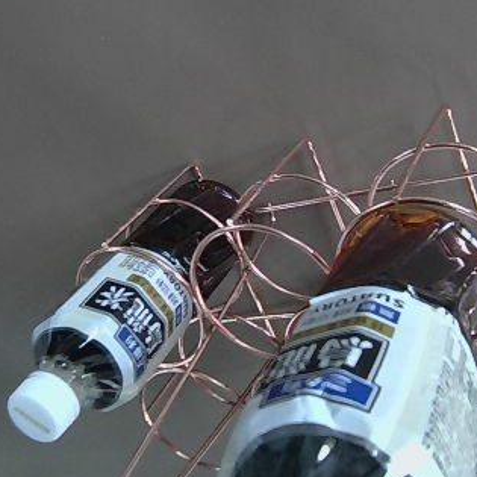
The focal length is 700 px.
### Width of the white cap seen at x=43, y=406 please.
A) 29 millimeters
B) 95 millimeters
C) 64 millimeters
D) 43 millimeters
A

